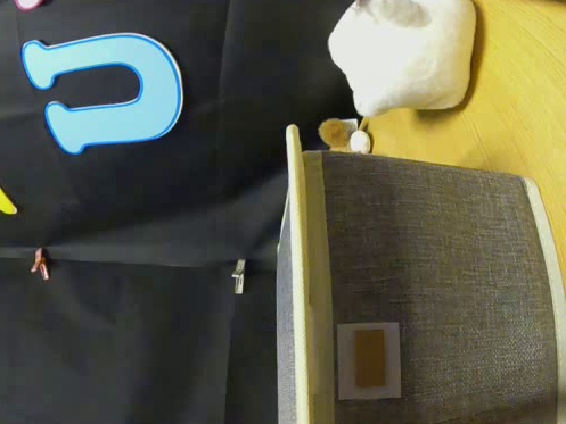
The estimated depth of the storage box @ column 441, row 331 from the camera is 16.4 centimetres.
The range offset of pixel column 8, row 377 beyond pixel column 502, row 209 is 66.4 centimetres.
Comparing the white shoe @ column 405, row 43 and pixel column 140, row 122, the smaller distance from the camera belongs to the white shoe @ column 405, row 43.
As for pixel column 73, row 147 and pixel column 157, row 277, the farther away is pixel column 157, row 277.
